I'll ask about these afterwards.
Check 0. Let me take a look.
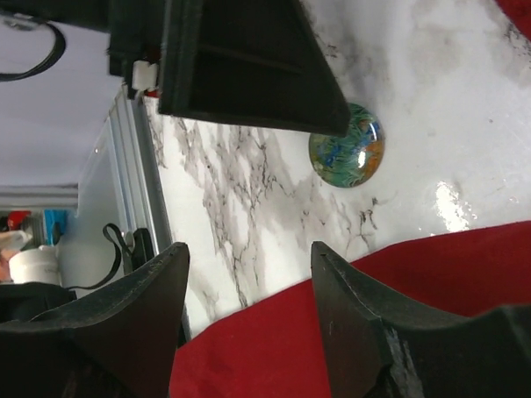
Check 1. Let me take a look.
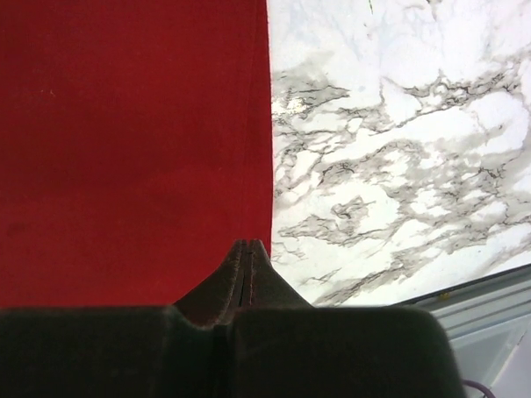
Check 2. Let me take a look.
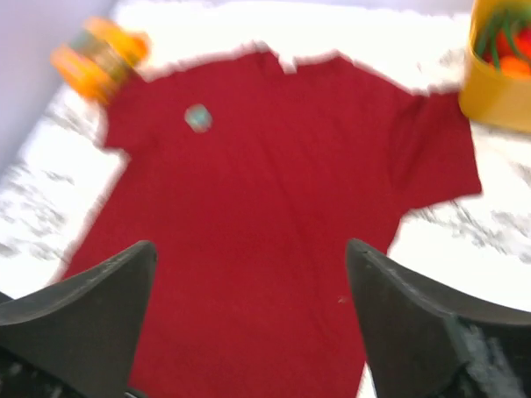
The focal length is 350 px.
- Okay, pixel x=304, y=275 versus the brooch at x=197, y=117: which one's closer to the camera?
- Depth-wise, of pixel x=304, y=275 and the brooch at x=197, y=117, the nearer is pixel x=304, y=275.
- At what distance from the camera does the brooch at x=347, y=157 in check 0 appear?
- The z-distance from the camera to the brooch at x=347, y=157 in check 0 is 6.9 inches.
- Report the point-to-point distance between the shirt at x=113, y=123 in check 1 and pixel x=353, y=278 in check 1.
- The shirt at x=113, y=123 in check 1 and pixel x=353, y=278 in check 1 sit about 8.8 inches from each other.
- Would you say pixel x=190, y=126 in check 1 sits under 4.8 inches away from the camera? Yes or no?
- No
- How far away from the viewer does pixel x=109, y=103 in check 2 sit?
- The range from the camera to pixel x=109, y=103 in check 2 is 27.8 inches.
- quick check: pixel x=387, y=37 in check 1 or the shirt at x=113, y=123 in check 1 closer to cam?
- Between pixel x=387, y=37 in check 1 and the shirt at x=113, y=123 in check 1, the one closer to the camera is the shirt at x=113, y=123 in check 1.
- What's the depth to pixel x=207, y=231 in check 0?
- The camera is separated from pixel x=207, y=231 in check 0 by 11.4 inches.
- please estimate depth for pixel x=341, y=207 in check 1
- The range from the camera to pixel x=341, y=207 in check 1 is 9.7 inches.
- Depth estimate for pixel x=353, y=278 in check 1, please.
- The distance from the camera to pixel x=353, y=278 in check 1 is 11.5 inches.
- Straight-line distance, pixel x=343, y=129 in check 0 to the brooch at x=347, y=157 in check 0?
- Between pixel x=343, y=129 in check 0 and the brooch at x=347, y=157 in check 0, the distance is 0.9 inches.
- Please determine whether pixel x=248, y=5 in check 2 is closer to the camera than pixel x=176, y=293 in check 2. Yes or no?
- No
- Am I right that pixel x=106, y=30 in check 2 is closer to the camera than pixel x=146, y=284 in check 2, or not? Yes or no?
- No
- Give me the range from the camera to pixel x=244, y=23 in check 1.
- In camera coordinates, pixel x=244, y=23 in check 1 has a depth of 6.4 inches.
